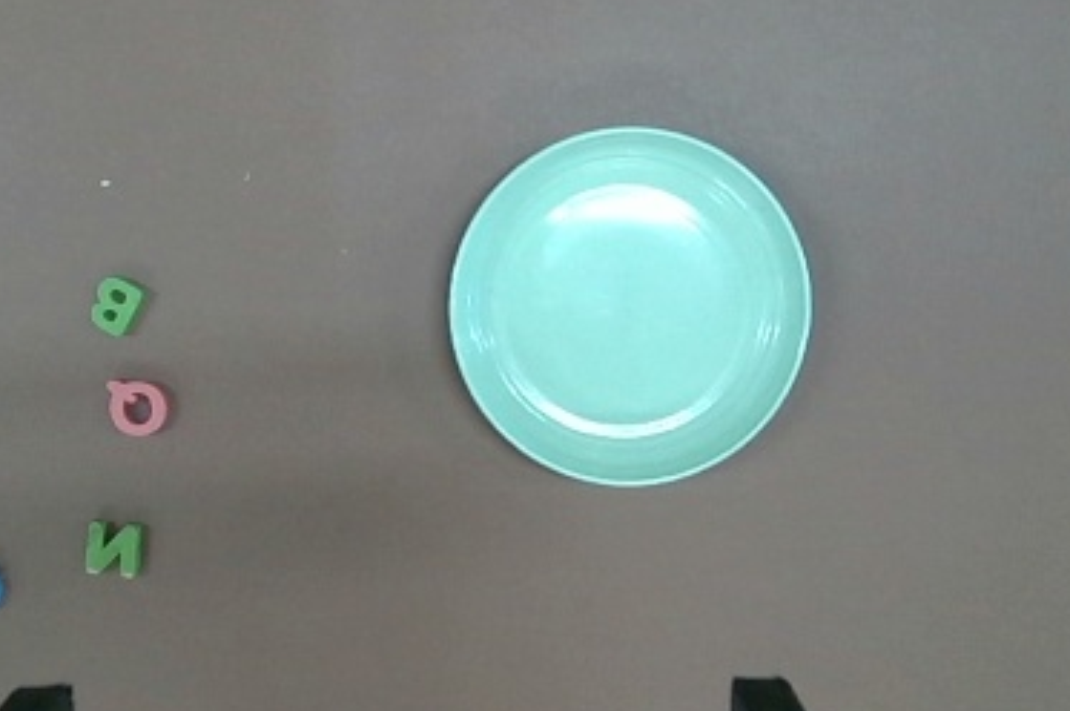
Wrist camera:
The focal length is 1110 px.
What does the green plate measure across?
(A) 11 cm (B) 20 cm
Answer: (B)
